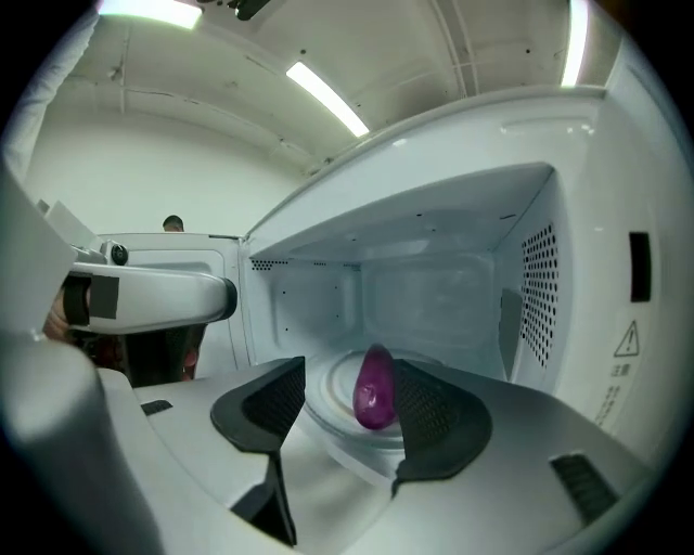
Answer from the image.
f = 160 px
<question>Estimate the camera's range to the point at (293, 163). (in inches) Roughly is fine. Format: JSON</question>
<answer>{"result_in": 99}</answer>
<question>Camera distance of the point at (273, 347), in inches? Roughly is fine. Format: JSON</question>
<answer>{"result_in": 10}</answer>
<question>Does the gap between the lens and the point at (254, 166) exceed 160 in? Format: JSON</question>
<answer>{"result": false}</answer>
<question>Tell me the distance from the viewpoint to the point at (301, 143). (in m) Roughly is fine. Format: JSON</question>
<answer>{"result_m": 2.10}</answer>
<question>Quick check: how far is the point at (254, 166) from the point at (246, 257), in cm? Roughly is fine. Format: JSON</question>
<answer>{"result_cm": 276}</answer>
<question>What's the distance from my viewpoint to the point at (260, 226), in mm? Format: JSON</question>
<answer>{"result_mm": 172}</answer>
